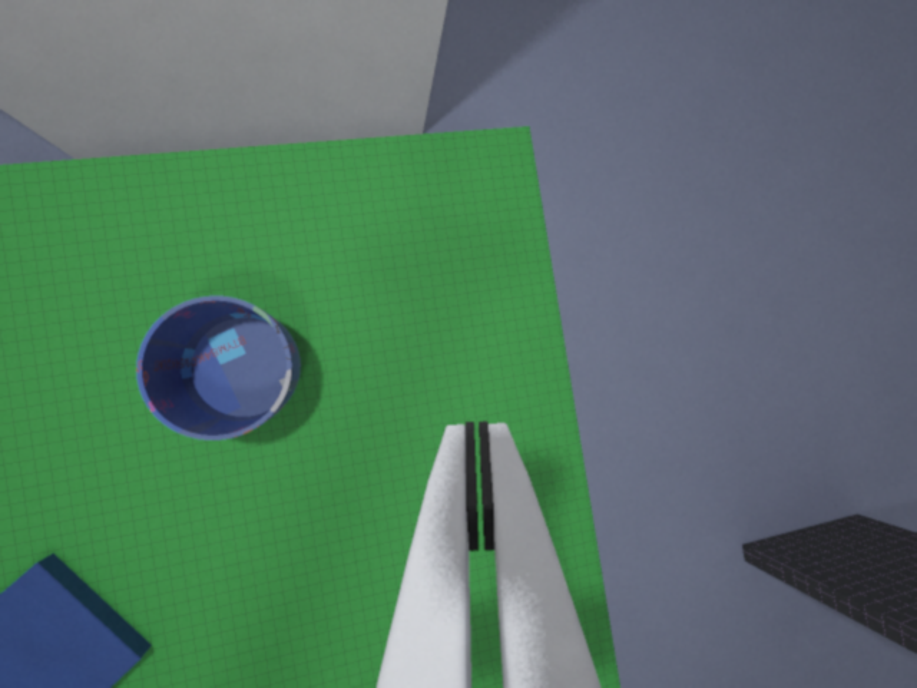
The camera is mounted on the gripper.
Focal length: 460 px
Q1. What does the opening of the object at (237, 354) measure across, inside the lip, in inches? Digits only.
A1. 3.6

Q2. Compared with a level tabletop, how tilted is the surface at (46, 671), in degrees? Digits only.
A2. 0

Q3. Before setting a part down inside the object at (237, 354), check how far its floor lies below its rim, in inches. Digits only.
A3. 2.7

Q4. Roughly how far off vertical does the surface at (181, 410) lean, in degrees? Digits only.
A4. 3

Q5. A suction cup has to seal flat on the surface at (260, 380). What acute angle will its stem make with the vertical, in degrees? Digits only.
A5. 0

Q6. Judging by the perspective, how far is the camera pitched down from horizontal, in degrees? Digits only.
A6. 80

